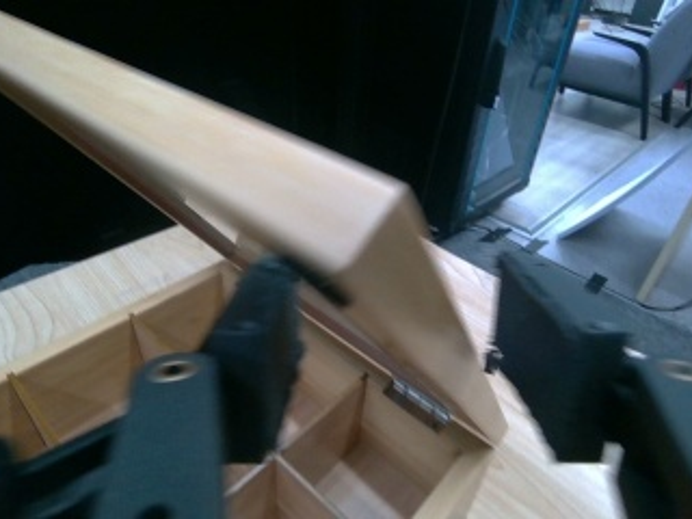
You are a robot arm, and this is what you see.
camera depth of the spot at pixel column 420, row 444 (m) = 0.263
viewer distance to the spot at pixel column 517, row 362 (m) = 0.089
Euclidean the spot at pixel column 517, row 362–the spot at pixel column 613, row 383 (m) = 0.020
